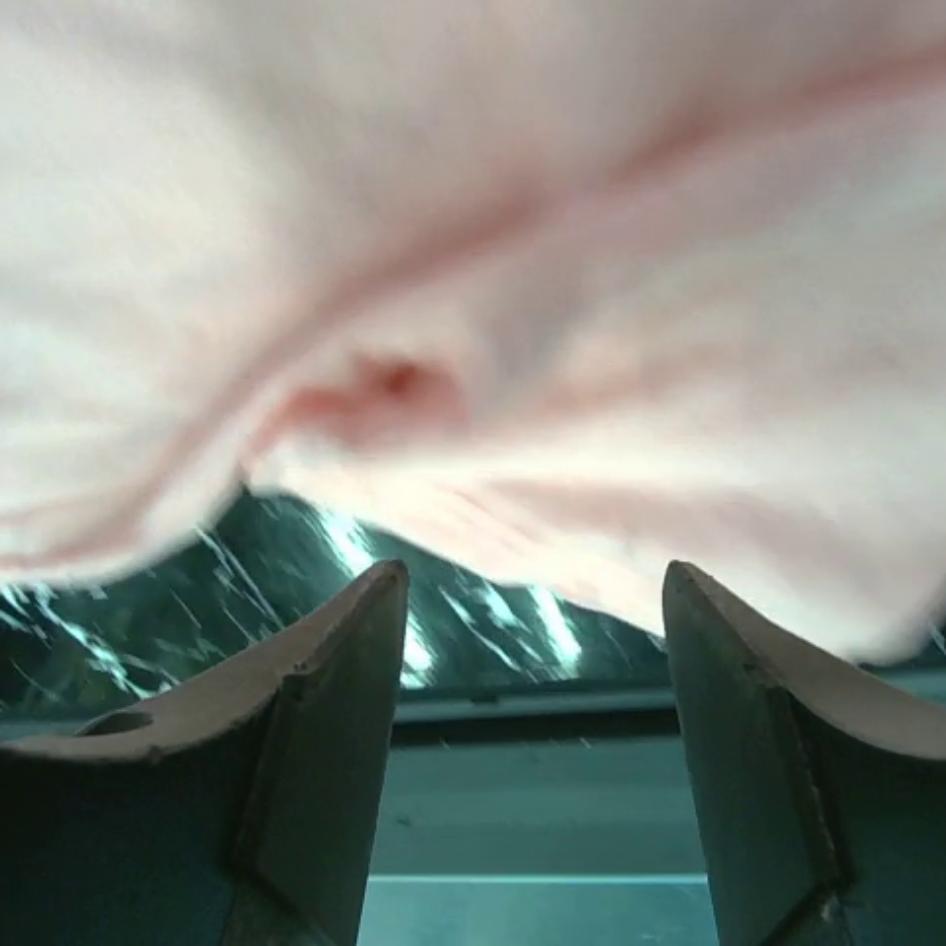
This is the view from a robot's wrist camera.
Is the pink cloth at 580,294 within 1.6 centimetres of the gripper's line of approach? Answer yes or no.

No

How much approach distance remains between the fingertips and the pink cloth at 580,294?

In the pointing direction, the distance still to close between the jaws and the pink cloth at 580,294 is 5.5 centimetres.

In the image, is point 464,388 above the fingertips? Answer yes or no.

Yes.

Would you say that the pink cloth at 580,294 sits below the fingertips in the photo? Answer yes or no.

No.

